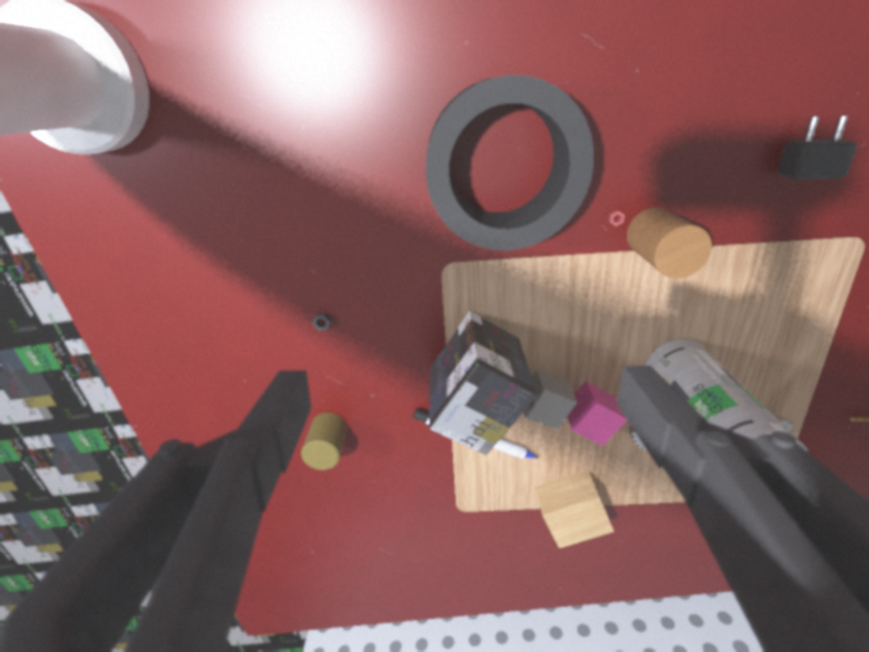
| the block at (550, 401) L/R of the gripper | right |
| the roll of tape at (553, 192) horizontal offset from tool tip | 2.9 inches to the right |
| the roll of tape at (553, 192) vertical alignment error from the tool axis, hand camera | 1.2 inches up |
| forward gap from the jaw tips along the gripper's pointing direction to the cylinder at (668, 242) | 7.1 inches |
